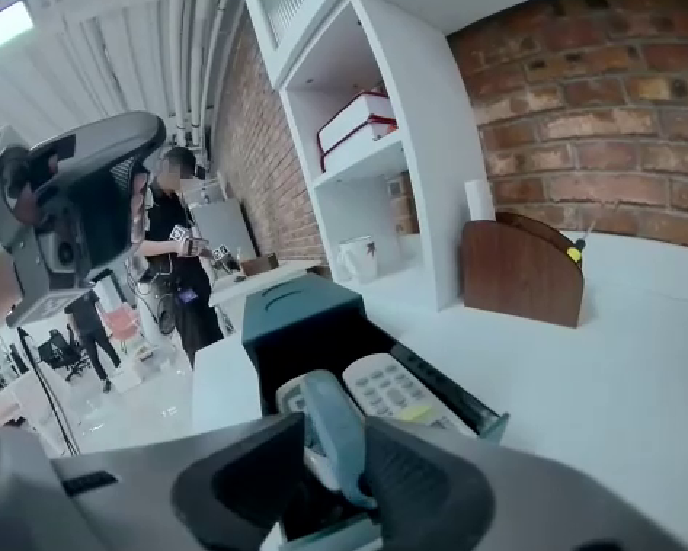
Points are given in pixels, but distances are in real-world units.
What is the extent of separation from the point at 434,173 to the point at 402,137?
6.4 cm

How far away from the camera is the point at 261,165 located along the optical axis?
1.522 m

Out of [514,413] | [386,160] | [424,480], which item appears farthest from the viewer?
[386,160]

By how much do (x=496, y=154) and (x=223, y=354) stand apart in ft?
2.289

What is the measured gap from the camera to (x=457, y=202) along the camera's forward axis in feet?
1.053

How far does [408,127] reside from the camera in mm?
254

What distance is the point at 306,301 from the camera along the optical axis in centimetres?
29.4

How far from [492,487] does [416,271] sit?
494 millimetres

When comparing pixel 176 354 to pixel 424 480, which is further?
pixel 176 354

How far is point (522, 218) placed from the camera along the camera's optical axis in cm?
28.3

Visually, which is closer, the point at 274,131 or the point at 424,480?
the point at 424,480

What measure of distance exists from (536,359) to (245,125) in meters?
2.068

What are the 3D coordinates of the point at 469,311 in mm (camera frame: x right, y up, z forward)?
(181, -48, 292)

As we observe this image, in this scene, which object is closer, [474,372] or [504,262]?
[474,372]

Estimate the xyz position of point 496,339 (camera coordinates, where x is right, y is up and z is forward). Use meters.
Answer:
(0.179, -0.069, 0.220)

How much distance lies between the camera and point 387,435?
0.076m

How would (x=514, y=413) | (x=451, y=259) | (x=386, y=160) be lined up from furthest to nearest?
(x=386, y=160), (x=451, y=259), (x=514, y=413)

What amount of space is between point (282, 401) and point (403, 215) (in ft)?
2.156

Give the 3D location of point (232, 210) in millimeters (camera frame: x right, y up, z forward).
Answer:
(-1198, 738, 2226)

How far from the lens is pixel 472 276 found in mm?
286

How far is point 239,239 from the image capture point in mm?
2272

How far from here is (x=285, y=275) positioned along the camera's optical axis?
111.6 centimetres

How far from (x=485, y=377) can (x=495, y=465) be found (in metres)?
0.162
